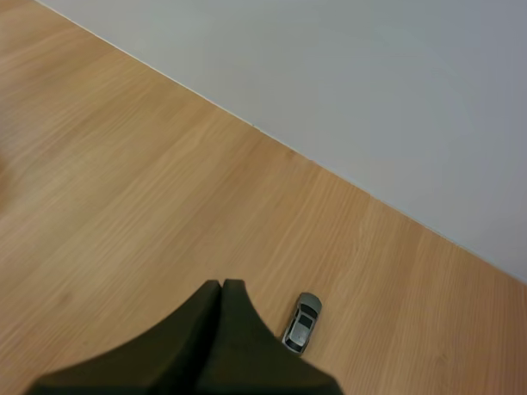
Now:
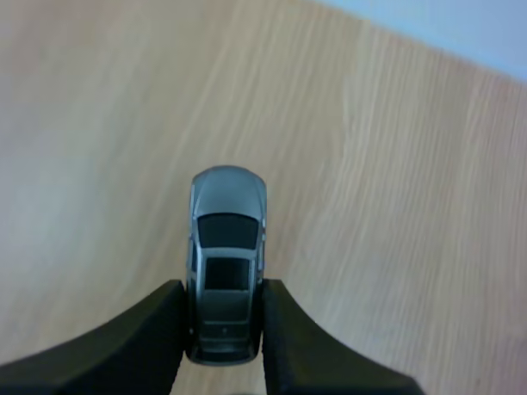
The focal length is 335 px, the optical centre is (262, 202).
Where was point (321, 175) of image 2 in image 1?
[346, 258]
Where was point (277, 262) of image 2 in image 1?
[323, 290]
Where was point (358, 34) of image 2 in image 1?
[369, 201]
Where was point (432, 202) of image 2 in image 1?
[398, 282]
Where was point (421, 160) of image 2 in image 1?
[394, 262]
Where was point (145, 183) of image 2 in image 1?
[270, 243]
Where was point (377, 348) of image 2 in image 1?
[366, 342]
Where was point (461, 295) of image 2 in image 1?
[409, 329]
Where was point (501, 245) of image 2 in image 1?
[431, 311]
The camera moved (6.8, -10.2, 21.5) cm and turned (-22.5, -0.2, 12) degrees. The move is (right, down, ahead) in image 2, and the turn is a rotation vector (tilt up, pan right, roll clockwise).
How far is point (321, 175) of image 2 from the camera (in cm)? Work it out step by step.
Match in image 1: (346, 258)
Lens distortion: small
With the camera's turn undone = (346, 258) rotated by (22.5, 0.2, -12) degrees = (345, 106)
Parallax in y = 106 - 175 = -69 px
Pixels from centre = 106 - 202 = -96 px
Depth = (focal length · move down - pixels from centre · move ahead) / parallax = (335 · (-10.2) - (-96) · 21.5) / (-69) = (-3417 - (-2064)) / (-69) = -1353 / (-69) = 19.6 cm
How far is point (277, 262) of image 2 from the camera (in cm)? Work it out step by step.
Match in image 1: (323, 290)
Lens distortion: small
With the camera's turn undone = (323, 290) rotated by (22.5, 0.2, -12) degrees = (326, 143)
Parallax in y = 143 - 262 = -119 px
Pixels from centre = 143 - 202 = -59 px
Depth = (focal length · move down - pixels from centre · move ahead) / parallax = (335 · (-10.2) - (-59) · 21.5) / (-119) = (-3417 - (-1268.5)) / (-119) = -2148.5 / (-119) = 18.1 cm
